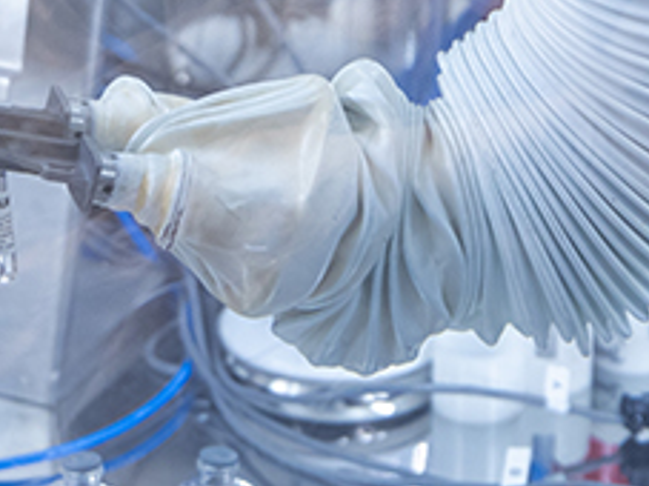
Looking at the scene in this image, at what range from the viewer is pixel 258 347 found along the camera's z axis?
2.55 ft

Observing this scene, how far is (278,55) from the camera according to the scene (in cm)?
62

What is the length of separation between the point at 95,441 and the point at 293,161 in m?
0.17

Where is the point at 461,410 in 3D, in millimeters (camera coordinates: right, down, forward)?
(77, 94, 786)

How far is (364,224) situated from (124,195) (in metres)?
0.11

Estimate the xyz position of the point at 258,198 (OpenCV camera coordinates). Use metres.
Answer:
(-0.03, -0.02, 0.65)

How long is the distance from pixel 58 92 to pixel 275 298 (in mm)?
137

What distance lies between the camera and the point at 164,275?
701 millimetres

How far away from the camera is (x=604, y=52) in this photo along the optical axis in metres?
0.60

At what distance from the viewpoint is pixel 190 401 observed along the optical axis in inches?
27.7

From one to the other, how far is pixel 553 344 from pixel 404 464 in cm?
11

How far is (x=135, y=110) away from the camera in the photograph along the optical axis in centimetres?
64

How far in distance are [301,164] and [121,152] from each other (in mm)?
82

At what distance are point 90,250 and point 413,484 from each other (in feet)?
0.73

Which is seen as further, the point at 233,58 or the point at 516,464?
the point at 516,464

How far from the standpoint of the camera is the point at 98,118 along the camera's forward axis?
635 millimetres

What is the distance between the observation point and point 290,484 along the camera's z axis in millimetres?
745

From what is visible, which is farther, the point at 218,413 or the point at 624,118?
the point at 218,413

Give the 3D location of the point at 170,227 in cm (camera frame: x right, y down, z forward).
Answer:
(-7, -1, 64)
